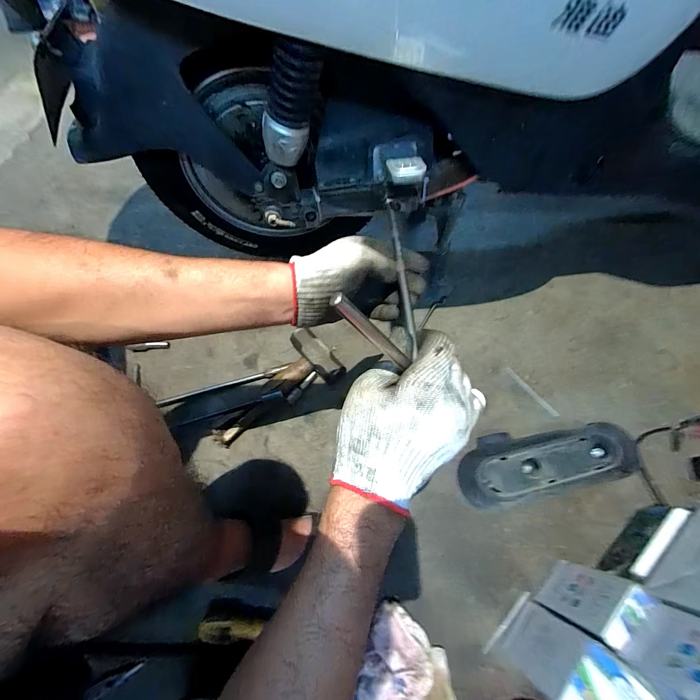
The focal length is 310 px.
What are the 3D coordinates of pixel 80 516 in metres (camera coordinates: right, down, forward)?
(-0.110, 0.068, 0.127)

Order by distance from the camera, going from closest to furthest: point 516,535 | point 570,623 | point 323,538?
point 323,538
point 570,623
point 516,535

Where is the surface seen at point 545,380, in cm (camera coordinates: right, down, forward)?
(38.3, 6.0, 60.7)

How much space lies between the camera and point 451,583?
474 mm

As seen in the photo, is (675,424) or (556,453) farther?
(675,424)

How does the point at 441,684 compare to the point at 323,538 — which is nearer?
the point at 323,538

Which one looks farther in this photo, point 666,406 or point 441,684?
point 666,406

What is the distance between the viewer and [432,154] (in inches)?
17.05

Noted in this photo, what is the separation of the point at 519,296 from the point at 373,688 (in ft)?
2.361

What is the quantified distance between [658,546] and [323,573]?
0.493 m

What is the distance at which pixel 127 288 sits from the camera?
0.239 metres

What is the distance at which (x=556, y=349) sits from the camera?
2.086ft

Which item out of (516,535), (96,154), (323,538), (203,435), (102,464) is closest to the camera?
(102,464)

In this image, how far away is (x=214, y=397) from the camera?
60.3 centimetres

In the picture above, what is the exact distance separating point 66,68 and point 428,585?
2.669 ft

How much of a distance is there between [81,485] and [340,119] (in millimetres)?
458

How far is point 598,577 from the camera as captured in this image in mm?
397

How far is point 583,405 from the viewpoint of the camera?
0.580 m

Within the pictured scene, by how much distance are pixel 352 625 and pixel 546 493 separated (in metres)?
0.447

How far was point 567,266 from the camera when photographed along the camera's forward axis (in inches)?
28.93

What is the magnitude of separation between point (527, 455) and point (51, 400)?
58.7 cm

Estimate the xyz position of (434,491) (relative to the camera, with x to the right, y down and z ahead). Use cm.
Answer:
(14.3, 23.9, 52.3)

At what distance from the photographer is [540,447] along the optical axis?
0.514 metres
